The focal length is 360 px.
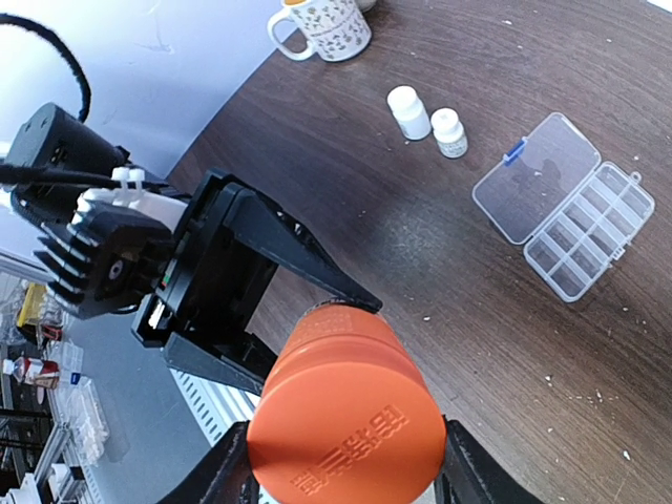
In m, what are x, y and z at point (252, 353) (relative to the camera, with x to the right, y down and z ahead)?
(-0.049, 0.057, 0.187)

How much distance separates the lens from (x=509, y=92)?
0.345 meters

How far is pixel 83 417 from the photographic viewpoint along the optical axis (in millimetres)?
446

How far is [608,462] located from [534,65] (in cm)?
41.7

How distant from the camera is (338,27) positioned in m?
0.421

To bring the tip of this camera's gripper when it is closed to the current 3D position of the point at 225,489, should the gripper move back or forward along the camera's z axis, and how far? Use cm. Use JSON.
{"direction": "back", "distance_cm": 2.8}

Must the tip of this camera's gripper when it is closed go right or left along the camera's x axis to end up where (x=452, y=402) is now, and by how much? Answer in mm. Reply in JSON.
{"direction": "right", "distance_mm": 93}

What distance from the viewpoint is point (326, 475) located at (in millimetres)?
78

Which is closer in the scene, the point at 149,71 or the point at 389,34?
the point at 389,34

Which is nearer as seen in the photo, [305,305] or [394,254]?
[394,254]

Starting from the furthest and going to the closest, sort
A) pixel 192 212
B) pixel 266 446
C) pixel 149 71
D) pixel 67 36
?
1. pixel 149 71
2. pixel 67 36
3. pixel 192 212
4. pixel 266 446

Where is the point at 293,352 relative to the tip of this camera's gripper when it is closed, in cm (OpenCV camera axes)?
(-1.5, -2.6, 0.5)

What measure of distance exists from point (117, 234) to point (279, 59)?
1.871ft

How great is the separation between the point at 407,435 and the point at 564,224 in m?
0.283

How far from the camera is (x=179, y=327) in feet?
0.549

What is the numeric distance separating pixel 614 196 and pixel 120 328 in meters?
0.698

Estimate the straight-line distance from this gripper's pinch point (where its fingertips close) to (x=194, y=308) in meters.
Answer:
0.110

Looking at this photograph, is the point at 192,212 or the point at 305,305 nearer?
the point at 192,212

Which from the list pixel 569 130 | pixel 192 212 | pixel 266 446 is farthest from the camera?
pixel 569 130

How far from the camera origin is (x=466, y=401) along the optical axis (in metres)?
0.272

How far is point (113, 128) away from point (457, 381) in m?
0.659

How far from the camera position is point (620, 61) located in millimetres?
290

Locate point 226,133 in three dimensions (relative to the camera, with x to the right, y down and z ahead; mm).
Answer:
(-189, -190, 546)

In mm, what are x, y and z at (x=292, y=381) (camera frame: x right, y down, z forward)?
(-11, 30, 78)

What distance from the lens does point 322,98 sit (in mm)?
469

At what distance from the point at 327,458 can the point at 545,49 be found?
470mm

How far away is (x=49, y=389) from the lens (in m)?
0.605
